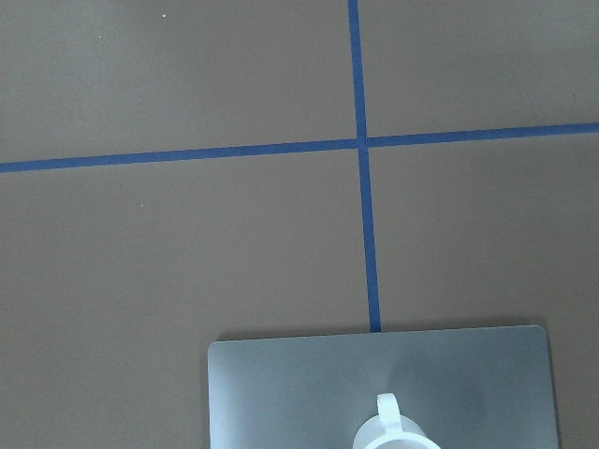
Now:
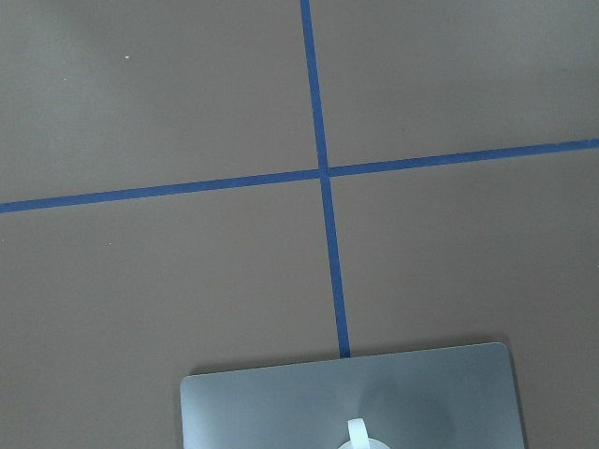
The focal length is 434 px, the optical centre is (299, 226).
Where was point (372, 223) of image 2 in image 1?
[409, 196]
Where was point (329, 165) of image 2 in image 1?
[368, 135]
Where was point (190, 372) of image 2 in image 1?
[218, 338]
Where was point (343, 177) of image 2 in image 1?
[381, 148]
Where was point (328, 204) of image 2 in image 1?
[365, 175]
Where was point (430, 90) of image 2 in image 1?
[478, 60]
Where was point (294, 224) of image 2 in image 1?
[329, 195]
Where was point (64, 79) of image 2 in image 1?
[99, 37]
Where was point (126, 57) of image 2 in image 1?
[163, 16]
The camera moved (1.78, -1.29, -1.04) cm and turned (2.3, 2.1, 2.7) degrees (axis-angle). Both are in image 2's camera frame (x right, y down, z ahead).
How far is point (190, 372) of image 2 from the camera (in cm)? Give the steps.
Match in image 1: (218, 338)
Lens distortion: small
Corrected for the turn = (218, 338) rotated by (-2.3, -2.1, -2.7) degrees = (206, 362)
Disparity in x = 206 - 190 = 16 px
Pixels from centre = 206 - 299 = -93 px
Depth = (focal length * move right - pixels from centre * move ahead) / disparity = (434 * 1.78 - (-93) * (-1.04)) / 16 = (772.52 - 96.72) / 16 = 675.8 / 16 = 42.2 cm
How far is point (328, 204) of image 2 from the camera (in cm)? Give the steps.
Match in image 1: (365, 175)
Lens distortion: small
Corrected for the turn = (365, 175) rotated by (-2.3, -2.1, -2.7) degrees = (347, 190)
Disparity in x = 347 - 328 = 19 px
Pixels from centre = 347 - 299 = 48 px
Depth = (focal length * move right - pixels from centre * move ahead) / disparity = (434 * 1.78 - 48 * (-1.04)) / 19 = (772.52 - (-49.92)) / 19 = 822.44 / 19 = 43.3 cm
